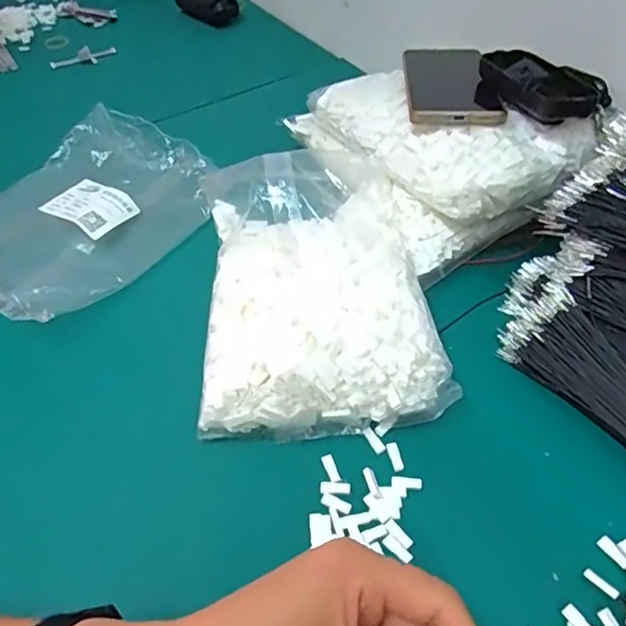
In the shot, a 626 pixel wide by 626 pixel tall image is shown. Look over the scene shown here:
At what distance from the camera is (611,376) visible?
0.38 metres

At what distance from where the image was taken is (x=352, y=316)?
39.4 cm

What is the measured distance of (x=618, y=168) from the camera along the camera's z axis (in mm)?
395

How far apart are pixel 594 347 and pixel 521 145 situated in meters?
0.18

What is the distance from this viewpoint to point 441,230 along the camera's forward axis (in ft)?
1.57

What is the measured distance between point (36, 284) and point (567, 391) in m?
0.43

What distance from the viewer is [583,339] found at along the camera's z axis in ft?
1.28

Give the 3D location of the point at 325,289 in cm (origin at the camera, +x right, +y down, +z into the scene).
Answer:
(0.9, -1.7, 40.3)

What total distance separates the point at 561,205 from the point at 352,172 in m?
0.17

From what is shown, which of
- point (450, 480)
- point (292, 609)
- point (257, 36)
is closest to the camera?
point (292, 609)

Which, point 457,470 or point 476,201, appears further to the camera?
point 476,201

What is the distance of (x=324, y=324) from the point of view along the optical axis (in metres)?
0.39

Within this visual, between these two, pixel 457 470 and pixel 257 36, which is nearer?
pixel 457 470

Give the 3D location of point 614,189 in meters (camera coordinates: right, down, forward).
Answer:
(0.213, -0.087, 0.395)

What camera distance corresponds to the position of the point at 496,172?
434mm

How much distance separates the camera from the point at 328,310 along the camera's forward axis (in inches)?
15.50

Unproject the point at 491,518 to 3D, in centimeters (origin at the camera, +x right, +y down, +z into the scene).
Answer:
(11.5, 13.2, 36.0)

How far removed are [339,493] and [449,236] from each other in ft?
0.78

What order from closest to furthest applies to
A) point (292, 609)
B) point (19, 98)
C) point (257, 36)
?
point (292, 609)
point (19, 98)
point (257, 36)

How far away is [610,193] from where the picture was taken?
15.56 inches

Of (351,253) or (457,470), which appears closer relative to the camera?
(457,470)

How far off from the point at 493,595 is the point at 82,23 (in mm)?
945

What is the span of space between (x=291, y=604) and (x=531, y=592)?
18.2 cm
